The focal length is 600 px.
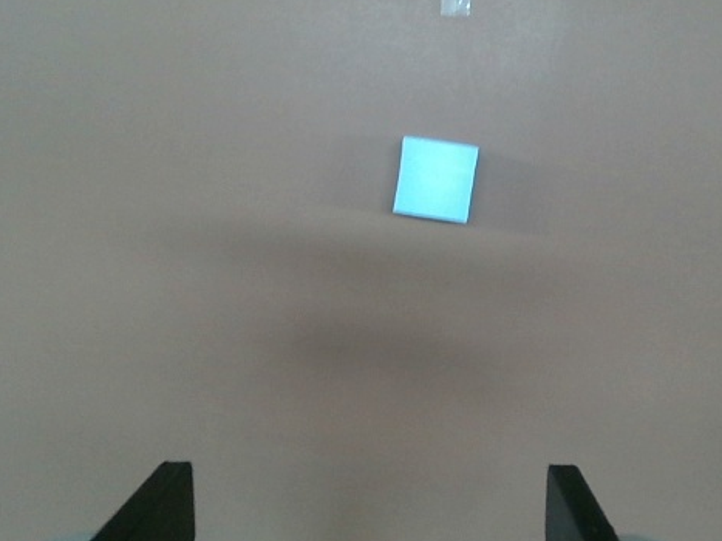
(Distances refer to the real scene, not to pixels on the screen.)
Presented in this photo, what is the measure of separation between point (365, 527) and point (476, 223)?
1.108 feet

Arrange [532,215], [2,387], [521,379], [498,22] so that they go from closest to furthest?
[498,22] < [532,215] < [521,379] < [2,387]

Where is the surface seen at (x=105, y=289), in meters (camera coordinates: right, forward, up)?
(-0.240, 0.588, -0.018)

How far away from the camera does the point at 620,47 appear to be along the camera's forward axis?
0.49 meters

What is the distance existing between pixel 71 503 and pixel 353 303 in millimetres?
369

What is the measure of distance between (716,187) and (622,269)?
0.362 ft

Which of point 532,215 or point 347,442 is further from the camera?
point 347,442

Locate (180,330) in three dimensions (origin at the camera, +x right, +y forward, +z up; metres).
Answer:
(-0.172, 0.592, -0.057)

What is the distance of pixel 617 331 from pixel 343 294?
262mm

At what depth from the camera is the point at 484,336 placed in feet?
1.86

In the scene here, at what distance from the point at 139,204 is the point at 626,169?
443 mm

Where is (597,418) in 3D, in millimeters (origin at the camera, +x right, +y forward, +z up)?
(233, 576, -145)

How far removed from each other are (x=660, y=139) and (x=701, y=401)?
0.850 feet

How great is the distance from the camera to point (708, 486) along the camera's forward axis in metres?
0.58

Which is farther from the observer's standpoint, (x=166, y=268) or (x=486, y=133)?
(x=166, y=268)

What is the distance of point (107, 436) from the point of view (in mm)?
629

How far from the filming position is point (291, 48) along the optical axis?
51.6cm

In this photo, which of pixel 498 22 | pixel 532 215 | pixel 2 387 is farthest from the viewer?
pixel 2 387

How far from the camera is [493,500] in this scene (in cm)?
60.9

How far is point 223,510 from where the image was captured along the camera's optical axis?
2.098ft

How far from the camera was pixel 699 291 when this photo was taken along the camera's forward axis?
0.54 m

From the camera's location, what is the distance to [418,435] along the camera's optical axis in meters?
0.60
